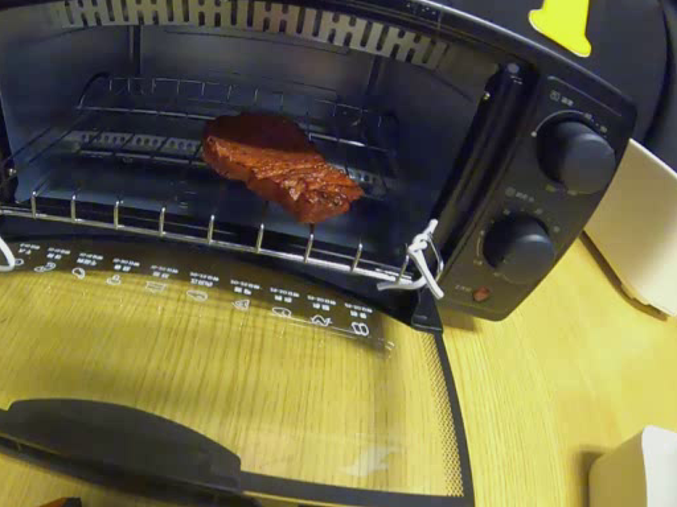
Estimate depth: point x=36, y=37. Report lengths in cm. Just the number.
17.2

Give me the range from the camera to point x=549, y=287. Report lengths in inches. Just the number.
15.1

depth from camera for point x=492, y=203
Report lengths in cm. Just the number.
20.9

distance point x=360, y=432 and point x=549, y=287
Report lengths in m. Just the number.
0.276

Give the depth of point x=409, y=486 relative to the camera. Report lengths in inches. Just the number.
6.9

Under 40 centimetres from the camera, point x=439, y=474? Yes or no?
Yes

